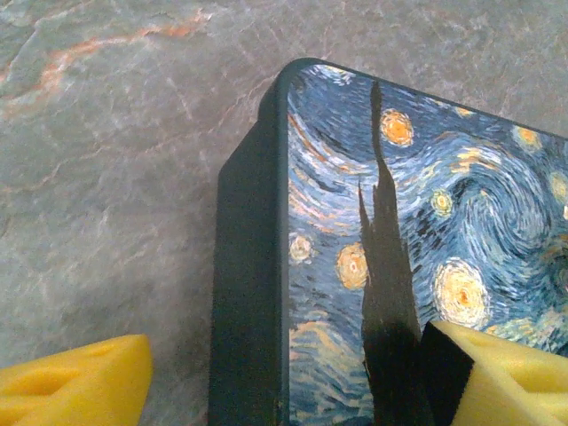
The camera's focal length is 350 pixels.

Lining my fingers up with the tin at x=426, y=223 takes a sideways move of 4 cm to the right.
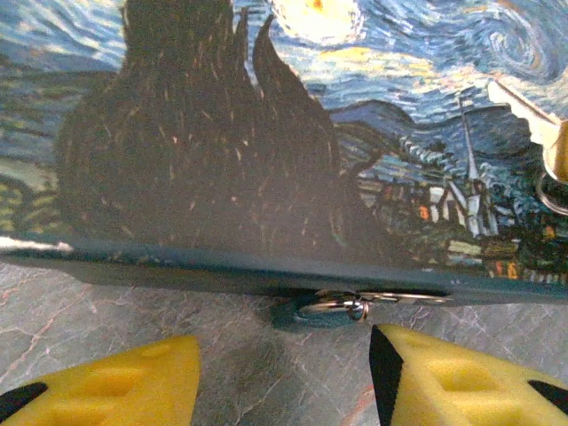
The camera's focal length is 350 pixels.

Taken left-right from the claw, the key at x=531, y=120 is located 6 cm to the right.
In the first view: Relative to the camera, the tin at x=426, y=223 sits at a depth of 10 cm.
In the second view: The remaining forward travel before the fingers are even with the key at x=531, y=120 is 2 cm.
